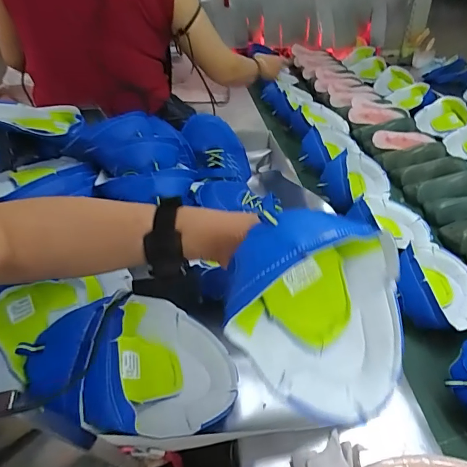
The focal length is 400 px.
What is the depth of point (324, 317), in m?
0.336
